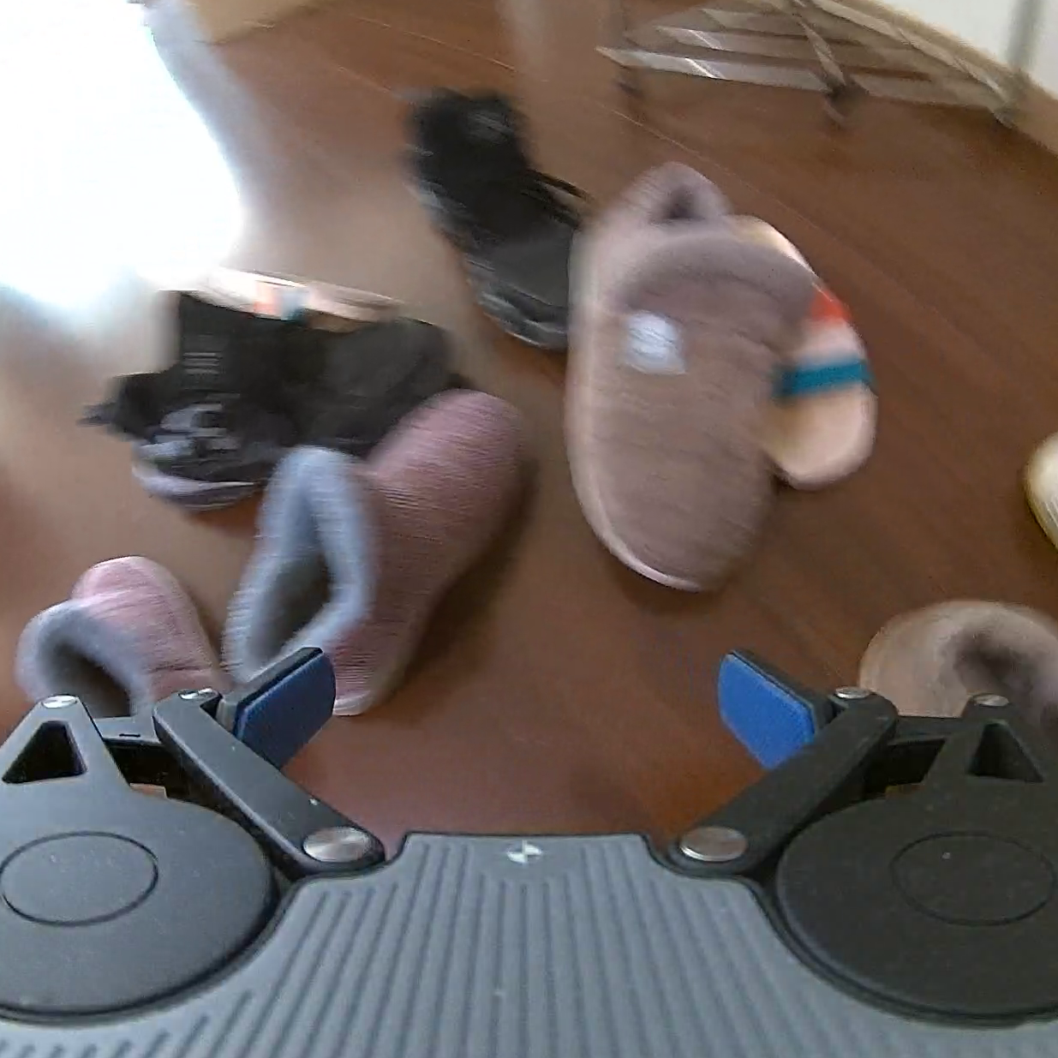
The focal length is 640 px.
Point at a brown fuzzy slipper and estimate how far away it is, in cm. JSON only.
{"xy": [687, 313], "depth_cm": 32.5}
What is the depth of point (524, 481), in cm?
43.2
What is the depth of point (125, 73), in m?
1.206
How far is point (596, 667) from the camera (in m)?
0.372
